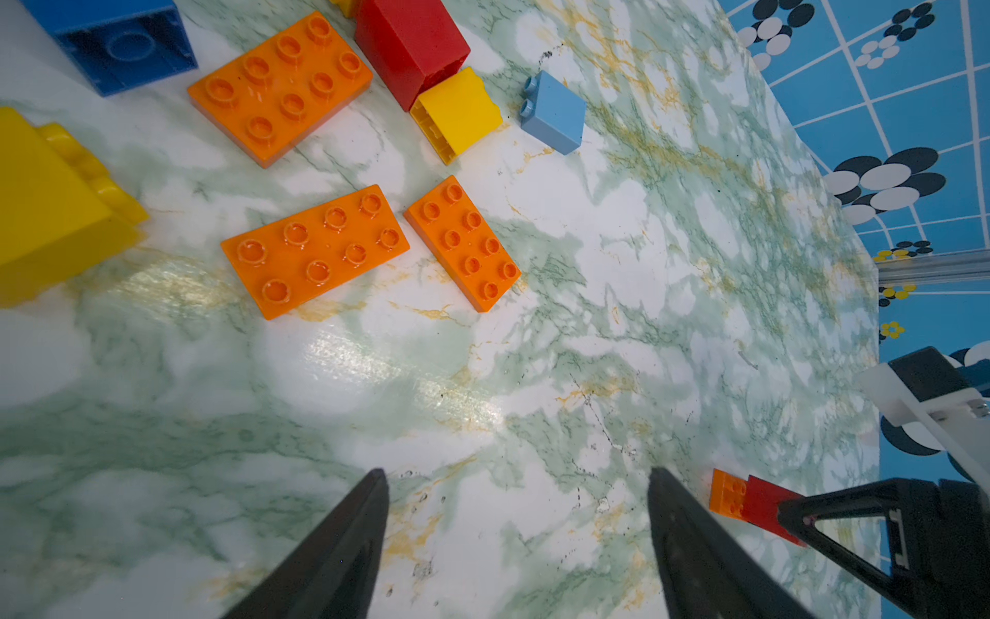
### Which side, left or right, should the arm veer to deliberately nudge the orange plate @ [294, 259]?
A. left
B. right
A. left

### Suppose scene points in front of the lens get negative z values. Which object's z is the minimum of the two, the blue brick @ [551, 112] or the lego @ [276, 93]?
A. the lego
B. the blue brick
B. the blue brick

### If the blue brick @ [551, 112] and the lego @ [276, 93] were lined up directly in front of the lens without changing how far each is from it, which would be at least partly hidden, the blue brick @ [551, 112] or the lego @ [276, 93]?
A. the blue brick
B. the lego
A. the blue brick

### Measuring each object's horizontal distance from the right edge of the image, which is closer, the blue brick @ [551, 112] or the lego @ [276, 93]?
A. the lego
B. the blue brick
B. the blue brick

### Placing cropped thumbnails of the lego @ [276, 93] and the blue brick @ [551, 112] side by side in their original left-to-right order, which would be at the right end, the lego @ [276, 93] or the blue brick @ [551, 112]?
A. the lego
B. the blue brick
B. the blue brick

### If a curtain were drawn across the photo starting from the right edge, would the orange plate @ [294, 259] be hidden before the centre is?
A. yes
B. no
B. no

